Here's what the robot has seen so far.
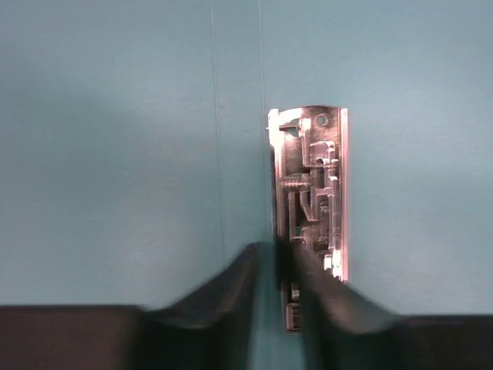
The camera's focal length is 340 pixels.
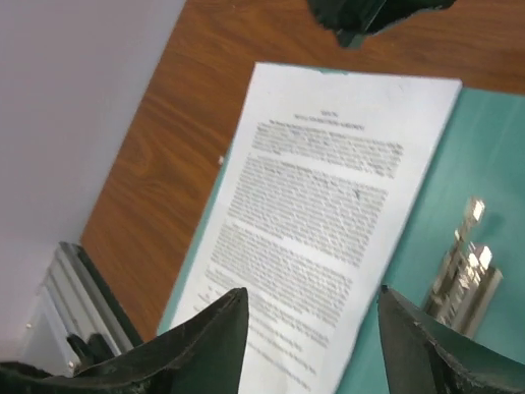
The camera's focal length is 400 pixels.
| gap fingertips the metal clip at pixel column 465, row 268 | 13.2 centimeters. |
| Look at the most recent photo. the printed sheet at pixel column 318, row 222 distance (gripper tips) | 17.4 centimeters. |
